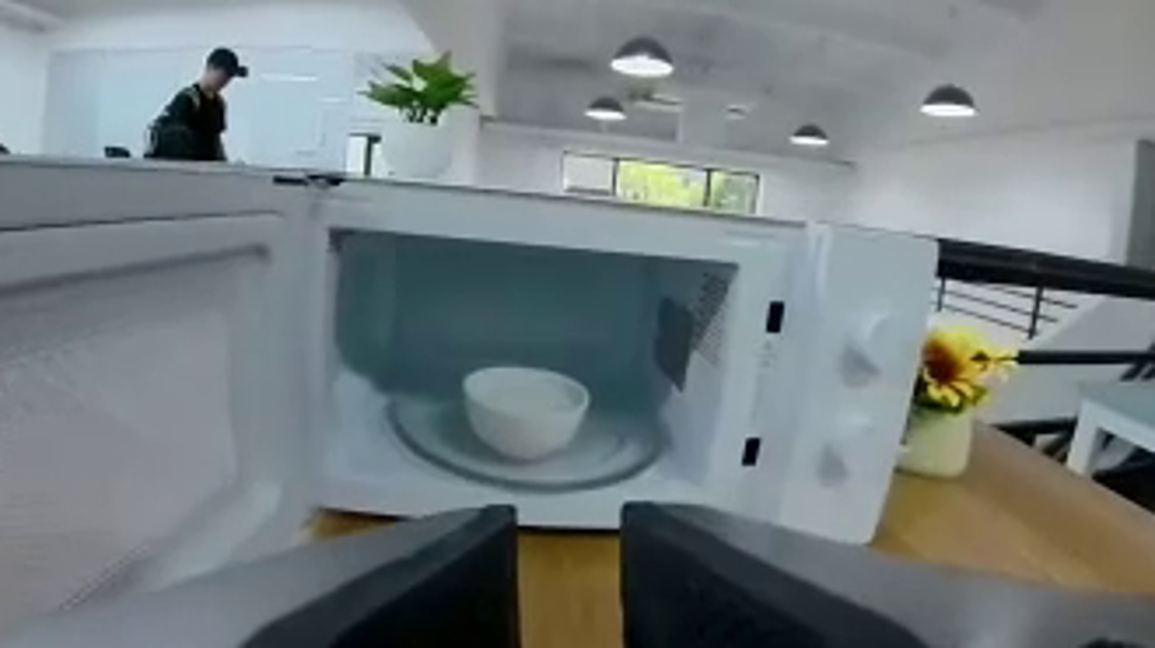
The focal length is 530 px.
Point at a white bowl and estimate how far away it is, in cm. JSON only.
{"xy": [530, 415], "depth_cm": 38.6}
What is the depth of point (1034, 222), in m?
4.30
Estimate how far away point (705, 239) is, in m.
0.35
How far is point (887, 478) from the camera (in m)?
0.35
